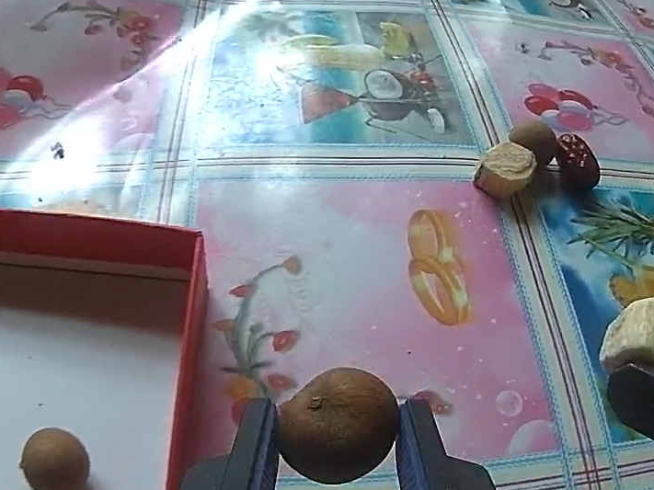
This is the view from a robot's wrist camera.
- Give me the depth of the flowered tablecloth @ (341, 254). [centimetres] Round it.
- 22 centimetres.
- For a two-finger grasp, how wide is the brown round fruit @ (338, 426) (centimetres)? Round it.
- 3 centimetres.
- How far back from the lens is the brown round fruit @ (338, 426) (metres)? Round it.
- 0.11 metres.
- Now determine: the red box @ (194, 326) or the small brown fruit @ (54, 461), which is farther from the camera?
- The red box.
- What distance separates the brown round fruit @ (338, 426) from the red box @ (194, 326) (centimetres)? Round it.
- 8 centimetres.
